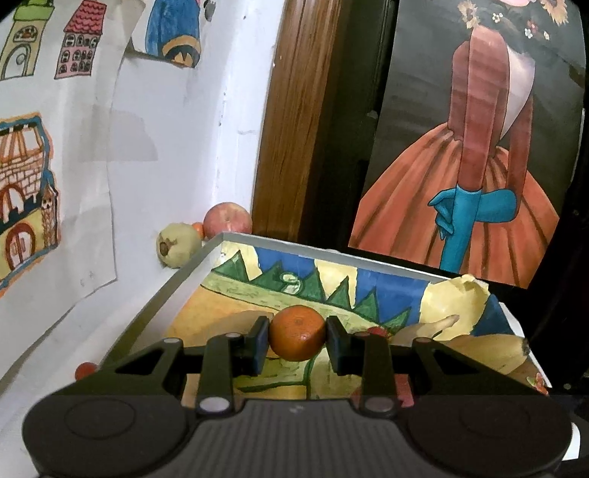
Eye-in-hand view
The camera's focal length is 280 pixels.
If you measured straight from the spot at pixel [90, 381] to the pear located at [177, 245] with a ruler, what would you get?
Around 253 mm.
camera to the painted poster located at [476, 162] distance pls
Around 538 mm.
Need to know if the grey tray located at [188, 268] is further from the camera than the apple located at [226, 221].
Nope.
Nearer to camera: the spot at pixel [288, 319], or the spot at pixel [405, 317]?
The spot at pixel [288, 319].
